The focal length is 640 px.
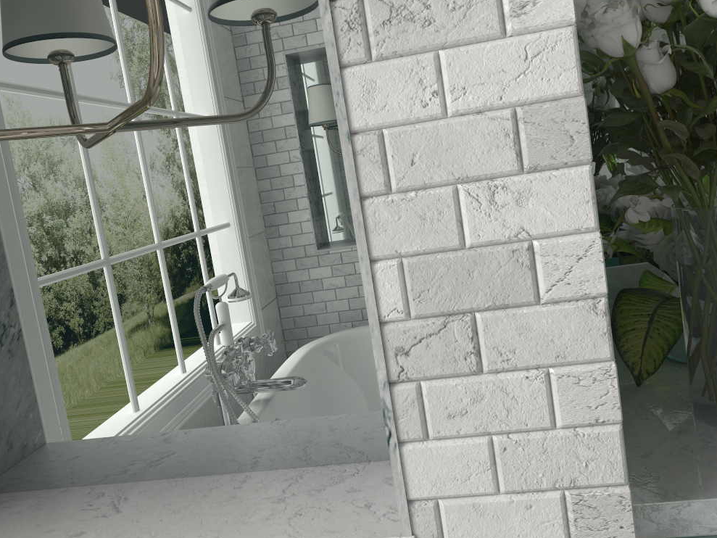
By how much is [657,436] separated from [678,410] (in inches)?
3.8

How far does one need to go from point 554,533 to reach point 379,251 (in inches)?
13.9

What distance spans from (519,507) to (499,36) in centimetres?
49

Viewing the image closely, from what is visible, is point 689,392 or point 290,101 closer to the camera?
point 290,101

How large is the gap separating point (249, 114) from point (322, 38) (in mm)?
137

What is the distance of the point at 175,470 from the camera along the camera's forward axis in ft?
3.12

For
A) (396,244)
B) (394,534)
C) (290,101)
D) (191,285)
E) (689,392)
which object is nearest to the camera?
(396,244)

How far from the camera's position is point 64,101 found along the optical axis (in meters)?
0.88

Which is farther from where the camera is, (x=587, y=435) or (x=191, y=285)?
(x=191, y=285)

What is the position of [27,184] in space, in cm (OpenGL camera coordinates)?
(-47, 12, -91)

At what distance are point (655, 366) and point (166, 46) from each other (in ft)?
2.87

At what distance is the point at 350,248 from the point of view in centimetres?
86

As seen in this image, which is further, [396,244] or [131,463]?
[131,463]

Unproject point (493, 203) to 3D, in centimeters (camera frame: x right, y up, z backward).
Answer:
(14, 7, -64)

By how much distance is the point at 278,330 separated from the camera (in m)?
0.89

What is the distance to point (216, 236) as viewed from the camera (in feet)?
2.89

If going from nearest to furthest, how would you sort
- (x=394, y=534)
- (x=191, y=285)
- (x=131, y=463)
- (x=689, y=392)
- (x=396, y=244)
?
(x=396, y=244) < (x=394, y=534) < (x=191, y=285) < (x=131, y=463) < (x=689, y=392)

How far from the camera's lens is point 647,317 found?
42.4 inches

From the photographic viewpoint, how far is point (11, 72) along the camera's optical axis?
882 mm

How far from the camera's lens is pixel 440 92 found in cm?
63

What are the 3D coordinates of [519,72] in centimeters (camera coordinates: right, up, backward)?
(16, 19, -62)

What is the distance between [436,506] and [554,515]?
12cm

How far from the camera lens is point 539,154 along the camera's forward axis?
2.07 ft
